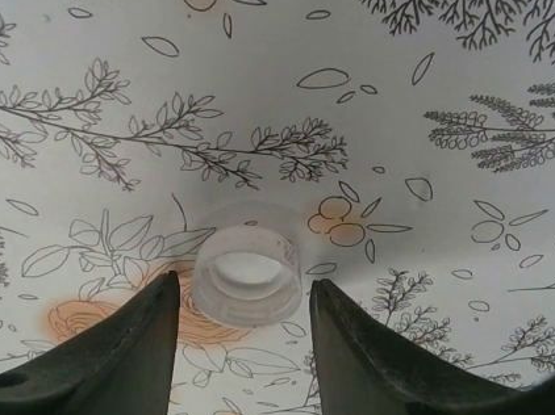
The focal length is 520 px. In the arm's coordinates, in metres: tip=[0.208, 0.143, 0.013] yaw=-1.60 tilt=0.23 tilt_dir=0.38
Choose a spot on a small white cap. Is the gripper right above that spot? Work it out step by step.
Small white cap: at (245, 279)
Going straight down, the gripper lands at: (244, 283)
Error right in the image ~ 0.000 m
Error up in the image ~ 0.001 m
Image right, in the arm's axes = (cos(yaw), sin(yaw)) = (cos(-1.60), sin(-1.60)) = (-0.029, -1.000)
Image up, in the arm's axes = (-sin(yaw), cos(yaw)) = (1.000, -0.029)
Move = error right * image right + error up * image up = 0.000 * (-0.029, -1.000) + 0.001 * (1.000, -0.029) = (0.001, 0.000) m
New position = tip + move = (0.208, 0.143) + (0.001, 0.000) = (0.209, 0.143) m
Length of the move = sqrt(0.001**2 + 0.000**2) = 0.001 m
Lined up (within 0.02 m)? 0.001 < 0.02, so yes
